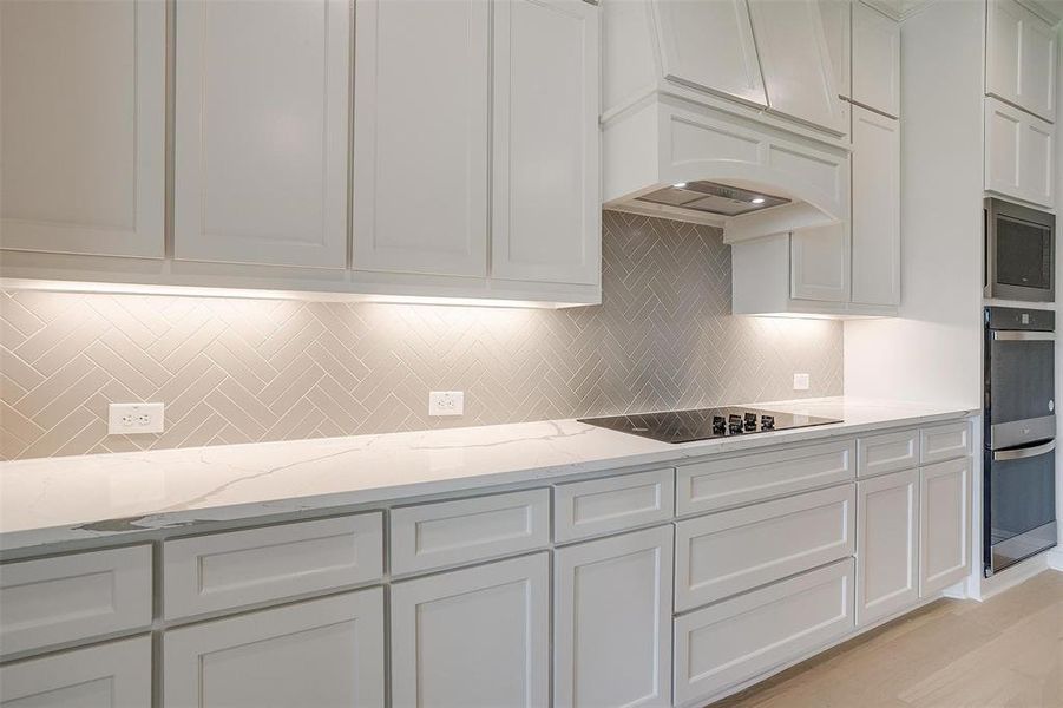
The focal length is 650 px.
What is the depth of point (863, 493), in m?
2.624
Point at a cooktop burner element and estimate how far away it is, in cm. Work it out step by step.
Position in the image: (704, 424)
Opposite edges: (579, 421), (841, 421)
Size in pixels = 841 - 579 = 262 px
Physical size ≈ 101.4 cm
Distance from the camera = focal length · physical size / size in pixels = 650 · 101.4 / 262 = 251.6 cm
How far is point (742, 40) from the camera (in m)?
2.454
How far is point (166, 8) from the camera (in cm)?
173.3
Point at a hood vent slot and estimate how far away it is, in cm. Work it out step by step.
Position in the image: (713, 198)
Opposite edges: (636, 197), (789, 202)
Size in pixels = √((789 - 636)² + (202 - 197)²) = 153 px
Physical size ≈ 63.2 cm
Distance from the camera = focal length · physical size / size in pixels = 650 · 63.2 / 153 = 268.5 cm
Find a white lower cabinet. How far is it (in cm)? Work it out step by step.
Position in the image: (887, 544)
Opposite edges: (880, 618), (892, 473)
Size in pixels = √((892 - 880)² + (618 - 473)²) = 145 px
Physical size ≈ 61.0 cm
Distance from the camera = focal length · physical size / size in pixels = 650 · 61.0 / 145 = 273.4 cm
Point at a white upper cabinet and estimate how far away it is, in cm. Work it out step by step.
Position in the image: (876, 208)
Opposite edges: (876, 113), (878, 302)
Size in pixels = √((878 - 876)² + (302 - 113)²) = 189 px
Physical size ≈ 92.6 cm
Distance from the camera = focal length · physical size / size in pixels = 650 · 92.6 / 189 = 318.5 cm
